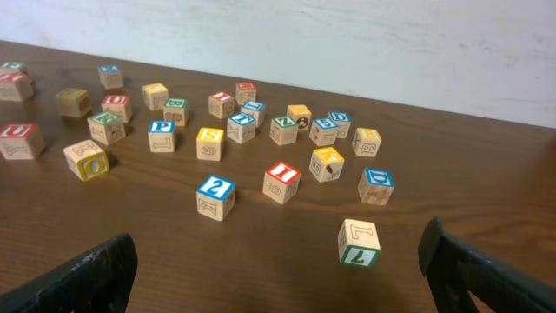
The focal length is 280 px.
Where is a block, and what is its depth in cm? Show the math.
Pixel: (282, 175)
Edges: (272, 198), (289, 165)
Apparent size = sqrt((289 - 272)^2 + (198 - 165)^2) = 37 px
Real size ≈ 4.2 cm
Distance from the camera = focal length * real size / apparent size = 280 * 4.2 / 37 = 31.8 cm
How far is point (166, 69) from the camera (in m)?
0.582
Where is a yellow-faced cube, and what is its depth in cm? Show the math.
Pixel: (85, 156)
Edges: (80, 141), (94, 178)
Apparent size = sqrt((94 - 80)^2 + (178 - 141)^2) = 40 px
Real size ≈ 4.3 cm
Distance from the camera = focal length * real size / apparent size = 280 * 4.3 / 40 = 30.1 cm
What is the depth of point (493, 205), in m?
0.362
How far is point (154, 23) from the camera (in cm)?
55.1
